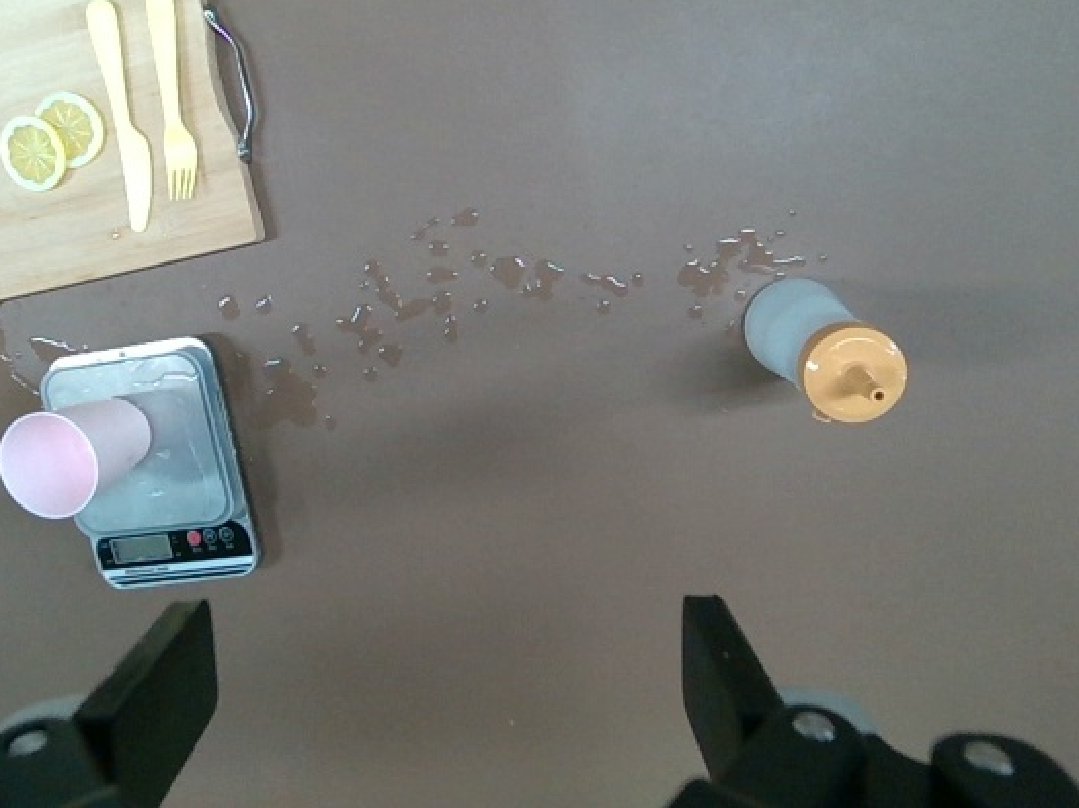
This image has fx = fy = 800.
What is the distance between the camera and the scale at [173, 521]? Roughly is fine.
approx. 25 in
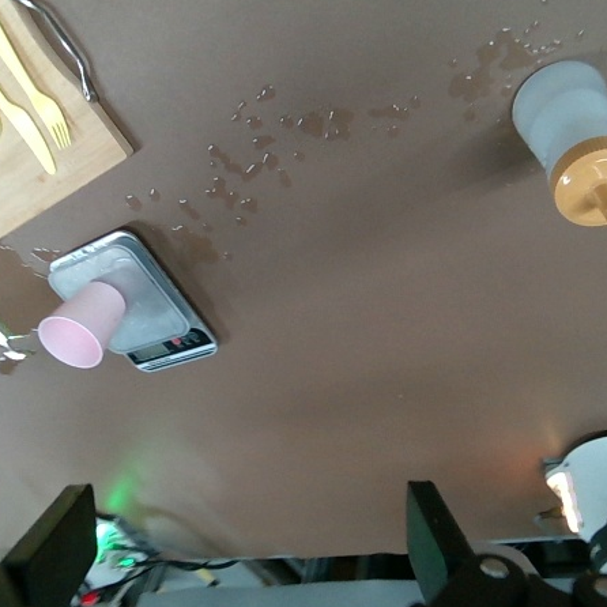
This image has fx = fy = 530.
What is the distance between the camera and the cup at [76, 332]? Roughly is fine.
approx. 22 in
